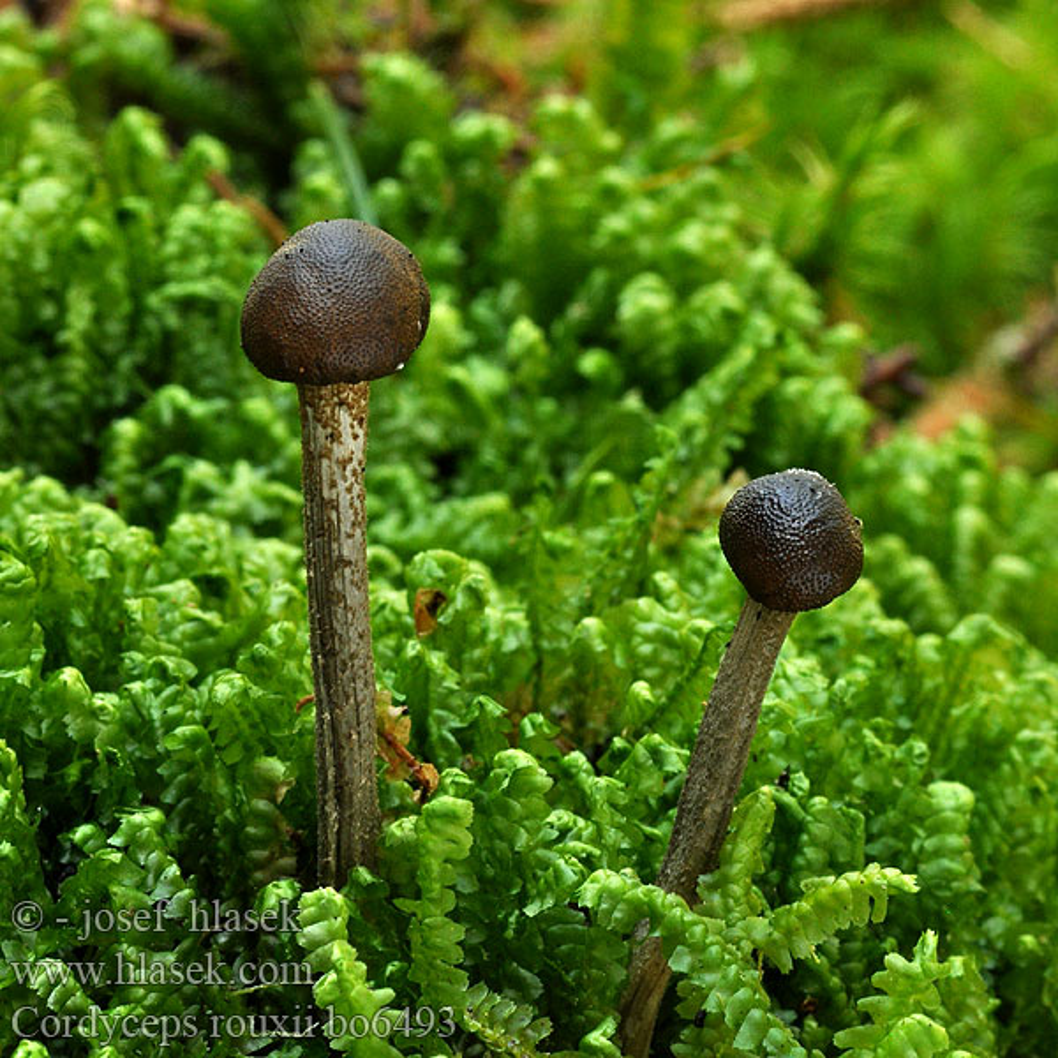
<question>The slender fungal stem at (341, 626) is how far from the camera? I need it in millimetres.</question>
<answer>Somewhere near 108mm.</answer>
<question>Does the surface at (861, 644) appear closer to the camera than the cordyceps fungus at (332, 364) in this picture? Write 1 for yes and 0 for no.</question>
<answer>0</answer>
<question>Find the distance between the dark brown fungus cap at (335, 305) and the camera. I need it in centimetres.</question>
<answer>9.9cm.</answer>
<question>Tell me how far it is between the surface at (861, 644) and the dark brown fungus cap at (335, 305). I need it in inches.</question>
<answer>Around 2.4in, point to point.</answer>
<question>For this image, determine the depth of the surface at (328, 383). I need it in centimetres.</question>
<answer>Around 10.0cm.</answer>
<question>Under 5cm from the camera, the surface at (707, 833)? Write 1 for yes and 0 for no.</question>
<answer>0</answer>
